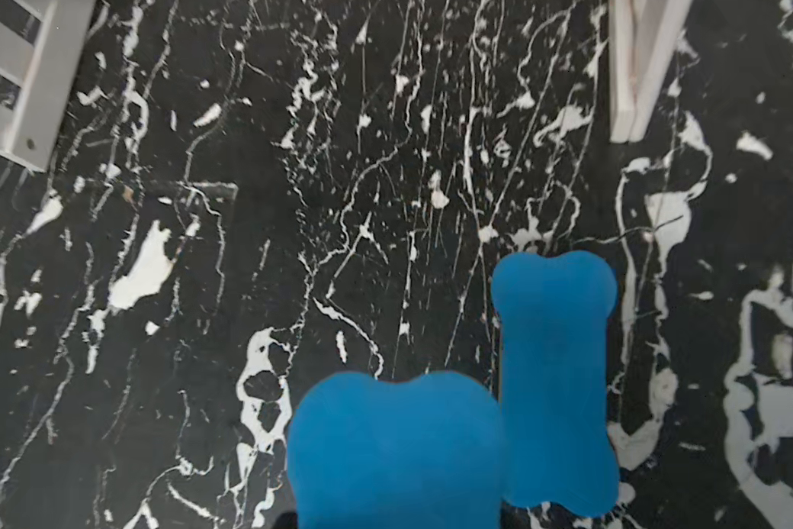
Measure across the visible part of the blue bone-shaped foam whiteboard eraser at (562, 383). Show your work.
Physical size ≈ 3.1 cm
Edges: (501, 384), (604, 383)
Size in the image = √((604 − 501)² + (384 − 383)²) = 103 px
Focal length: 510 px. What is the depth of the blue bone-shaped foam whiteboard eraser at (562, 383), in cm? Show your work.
Distance = focal length × physical size / size in the image = 510 × 3.1 / 103 = 15.3 cm
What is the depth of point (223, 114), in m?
0.24
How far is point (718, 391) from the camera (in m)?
0.16
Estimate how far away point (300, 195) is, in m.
0.22
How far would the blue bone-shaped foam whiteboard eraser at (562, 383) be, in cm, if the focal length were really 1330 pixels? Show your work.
Distance = focal length × physical size / size in the image = 1330 × 3.1 / 103 = 40.0 cm
